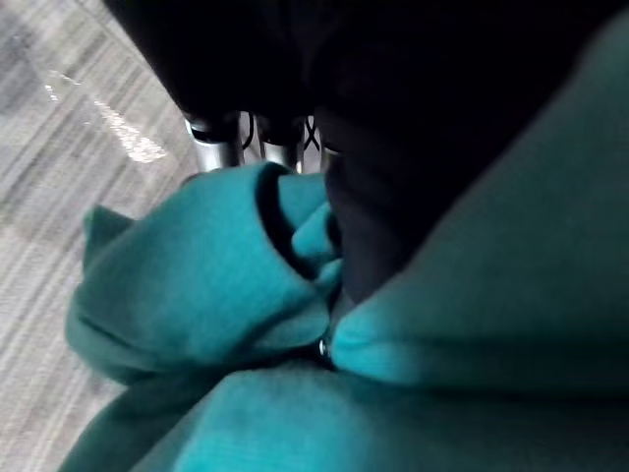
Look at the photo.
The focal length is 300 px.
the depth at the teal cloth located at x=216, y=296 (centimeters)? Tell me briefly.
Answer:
Looking through the camera, the teal cloth located at x=216, y=296 is about 7.5 centimetres away.
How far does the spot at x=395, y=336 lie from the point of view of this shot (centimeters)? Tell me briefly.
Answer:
The distance between the lens and the spot at x=395, y=336 is 5.5 centimetres.
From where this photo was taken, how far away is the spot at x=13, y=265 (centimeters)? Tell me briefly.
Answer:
In this image, the depth of the spot at x=13, y=265 is roughly 46.5 centimetres.
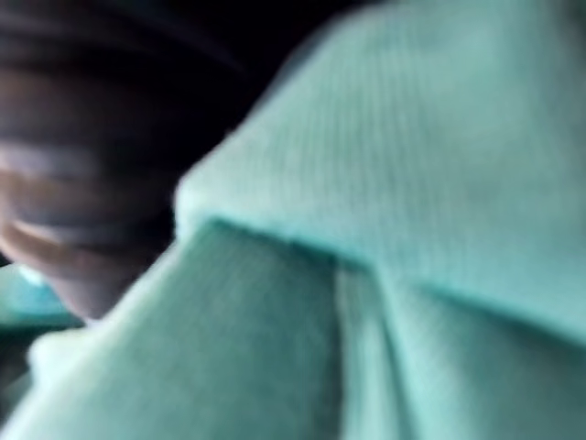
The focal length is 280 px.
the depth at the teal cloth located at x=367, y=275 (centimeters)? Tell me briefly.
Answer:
Looking through the camera, the teal cloth located at x=367, y=275 is about 6.9 centimetres away.
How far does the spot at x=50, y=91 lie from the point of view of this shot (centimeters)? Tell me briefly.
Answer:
The distance between the lens and the spot at x=50, y=91 is 7.4 centimetres.
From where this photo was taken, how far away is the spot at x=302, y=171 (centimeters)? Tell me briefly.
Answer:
In this image, the depth of the spot at x=302, y=171 is roughly 6.2 centimetres.
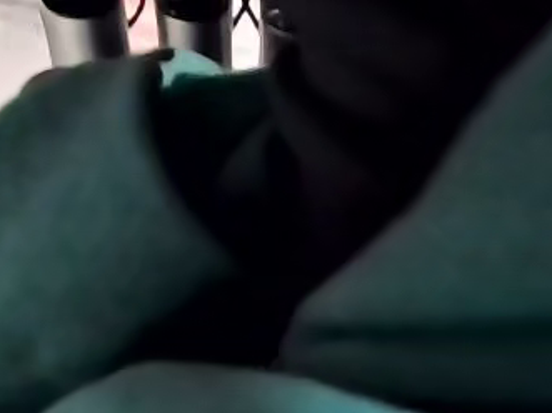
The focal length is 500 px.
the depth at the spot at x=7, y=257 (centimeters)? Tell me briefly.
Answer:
Looking through the camera, the spot at x=7, y=257 is about 7.9 centimetres away.
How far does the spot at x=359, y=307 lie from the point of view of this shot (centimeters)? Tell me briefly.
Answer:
The distance between the lens and the spot at x=359, y=307 is 6.3 centimetres.
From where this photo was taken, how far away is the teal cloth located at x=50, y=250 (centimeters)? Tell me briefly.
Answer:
In this image, the depth of the teal cloth located at x=50, y=250 is roughly 7.8 centimetres.
